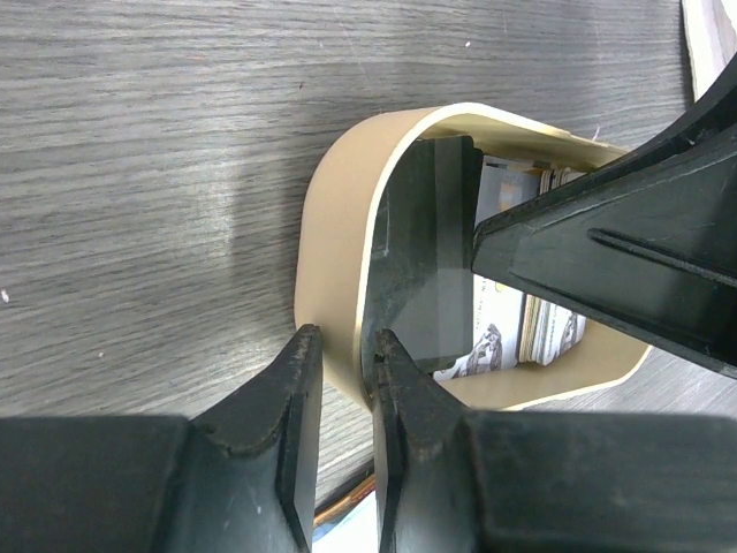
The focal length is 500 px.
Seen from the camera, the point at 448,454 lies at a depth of 1.5 inches.
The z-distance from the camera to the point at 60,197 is 4.8 inches.
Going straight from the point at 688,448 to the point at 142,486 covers 1.4 inches.
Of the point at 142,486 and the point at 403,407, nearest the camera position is the point at 142,486.
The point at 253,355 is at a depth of 6.4 inches.
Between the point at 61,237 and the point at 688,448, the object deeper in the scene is the point at 61,237.
